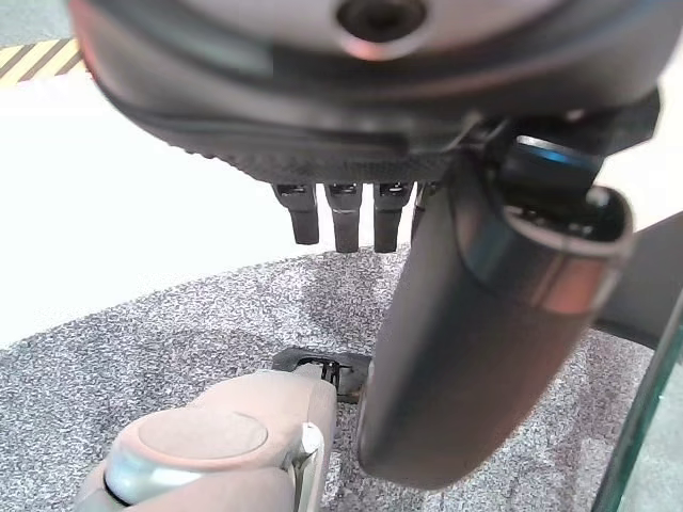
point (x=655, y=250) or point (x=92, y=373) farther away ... point (x=92, y=373)
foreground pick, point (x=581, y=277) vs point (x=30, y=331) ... point (x=581, y=277)
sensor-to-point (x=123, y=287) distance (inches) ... 17.4
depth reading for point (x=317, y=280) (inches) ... 18.4
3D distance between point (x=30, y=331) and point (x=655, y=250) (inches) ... 29.6
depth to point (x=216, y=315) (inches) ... 17.8
